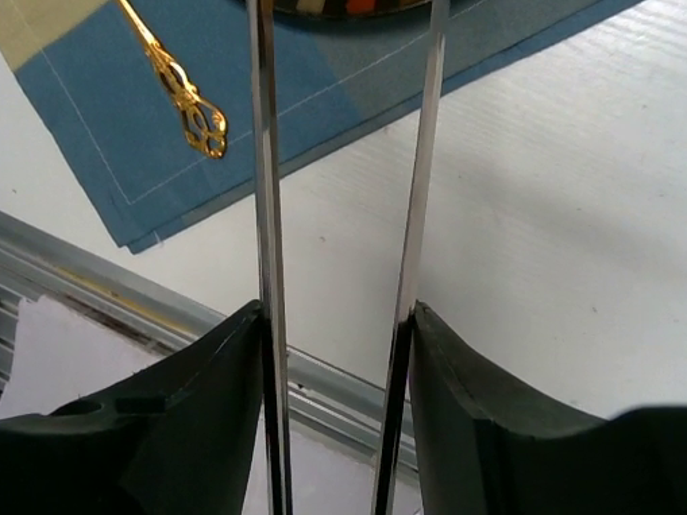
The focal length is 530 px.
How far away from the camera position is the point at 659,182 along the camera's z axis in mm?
222

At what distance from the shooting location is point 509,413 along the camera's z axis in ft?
0.240

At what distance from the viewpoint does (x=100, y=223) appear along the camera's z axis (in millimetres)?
313

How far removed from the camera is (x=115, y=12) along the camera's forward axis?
0.870ft

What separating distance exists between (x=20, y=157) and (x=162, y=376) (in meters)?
0.284

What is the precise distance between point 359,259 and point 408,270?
0.027 meters

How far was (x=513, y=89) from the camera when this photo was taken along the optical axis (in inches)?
8.92

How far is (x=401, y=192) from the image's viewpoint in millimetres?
256

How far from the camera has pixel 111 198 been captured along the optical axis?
1.000 feet

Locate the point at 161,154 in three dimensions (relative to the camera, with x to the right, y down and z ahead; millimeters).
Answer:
(-97, -55, 285)

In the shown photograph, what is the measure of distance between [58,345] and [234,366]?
0.996 ft

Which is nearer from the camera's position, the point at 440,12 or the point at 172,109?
the point at 440,12

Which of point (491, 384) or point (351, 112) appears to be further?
point (351, 112)

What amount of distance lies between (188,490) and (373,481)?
0.259 meters

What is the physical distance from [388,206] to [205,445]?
186 millimetres

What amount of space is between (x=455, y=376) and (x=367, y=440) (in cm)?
23.7

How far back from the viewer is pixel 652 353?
0.812 feet

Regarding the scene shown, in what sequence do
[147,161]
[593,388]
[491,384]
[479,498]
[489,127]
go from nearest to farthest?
[479,498]
[491,384]
[489,127]
[593,388]
[147,161]

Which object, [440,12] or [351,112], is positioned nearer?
[440,12]

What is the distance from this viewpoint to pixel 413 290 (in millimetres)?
267

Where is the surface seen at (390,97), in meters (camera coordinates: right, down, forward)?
(0.022, -0.073, 0.241)

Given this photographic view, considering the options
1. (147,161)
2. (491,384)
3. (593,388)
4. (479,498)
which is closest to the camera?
(479,498)

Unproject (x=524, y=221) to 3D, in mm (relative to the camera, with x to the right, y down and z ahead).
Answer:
(85, -17, 244)
